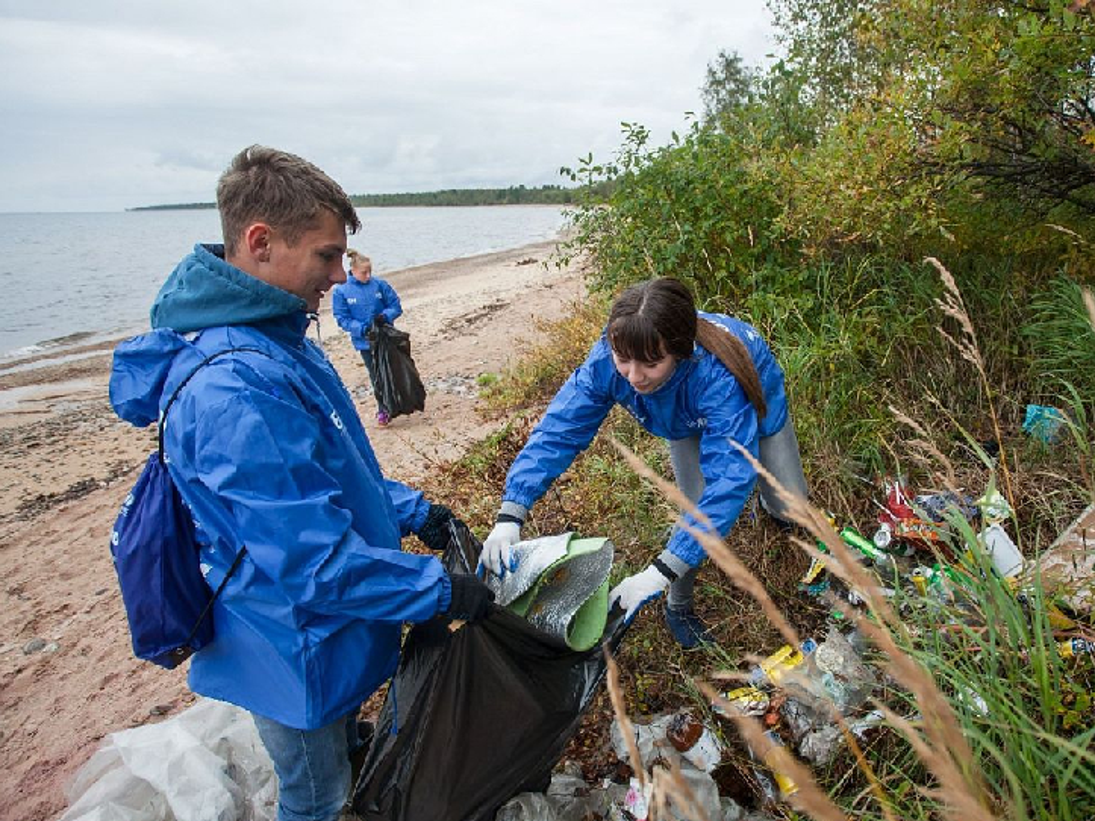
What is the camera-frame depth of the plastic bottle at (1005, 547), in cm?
239.6
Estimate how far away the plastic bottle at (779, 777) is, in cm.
191.0
